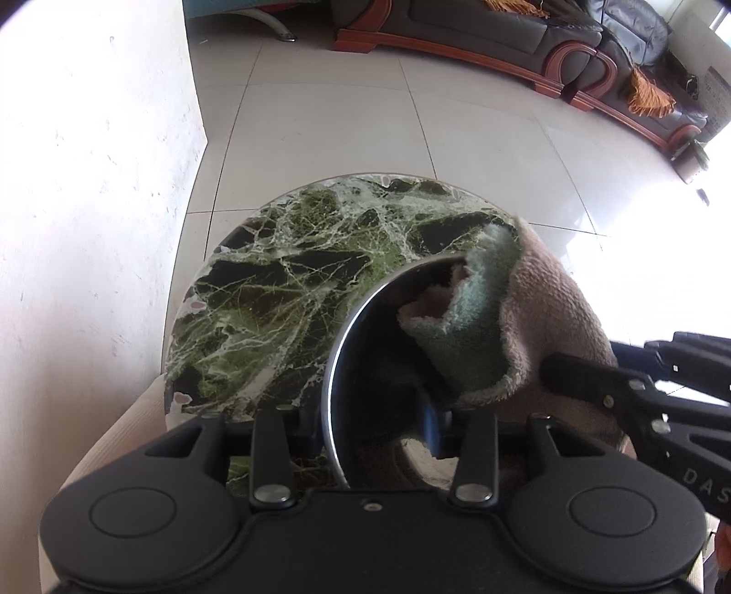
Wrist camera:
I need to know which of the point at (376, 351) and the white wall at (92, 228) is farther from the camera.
The white wall at (92, 228)

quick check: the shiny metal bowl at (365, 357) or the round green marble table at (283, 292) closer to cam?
The shiny metal bowl

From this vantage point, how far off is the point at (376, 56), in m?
About 1.163 meters

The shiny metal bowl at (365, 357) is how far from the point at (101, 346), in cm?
About 47.6 centimeters

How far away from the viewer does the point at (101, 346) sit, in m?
About 0.380 meters

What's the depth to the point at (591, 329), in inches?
About 5.2 inches

